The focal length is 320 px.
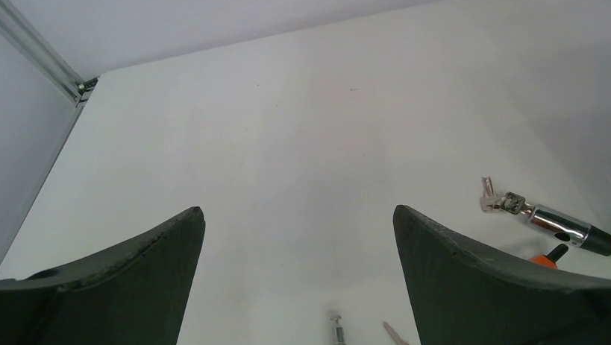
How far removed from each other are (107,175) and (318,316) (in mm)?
340

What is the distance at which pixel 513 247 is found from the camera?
27.8 cm

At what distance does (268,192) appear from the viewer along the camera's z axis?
1.186ft

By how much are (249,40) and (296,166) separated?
29.7 centimetres

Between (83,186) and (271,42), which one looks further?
(271,42)

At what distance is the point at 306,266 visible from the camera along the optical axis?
304mm

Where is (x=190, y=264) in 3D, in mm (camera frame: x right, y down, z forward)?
(-47, 38, 131)

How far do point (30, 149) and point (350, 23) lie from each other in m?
0.558

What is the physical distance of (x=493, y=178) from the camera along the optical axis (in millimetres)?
320

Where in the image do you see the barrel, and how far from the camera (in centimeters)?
[559,226], 27.1 centimeters

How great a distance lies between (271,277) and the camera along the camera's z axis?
303 mm

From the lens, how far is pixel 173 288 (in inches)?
4.42

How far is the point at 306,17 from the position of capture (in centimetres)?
53.7

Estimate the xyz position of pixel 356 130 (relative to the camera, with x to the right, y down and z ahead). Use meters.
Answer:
(0.062, -0.052, 0.392)

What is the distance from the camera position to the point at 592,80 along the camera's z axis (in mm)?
367

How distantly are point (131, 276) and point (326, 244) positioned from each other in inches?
9.50

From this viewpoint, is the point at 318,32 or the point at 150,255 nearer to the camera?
the point at 150,255

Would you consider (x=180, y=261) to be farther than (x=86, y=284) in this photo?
Yes
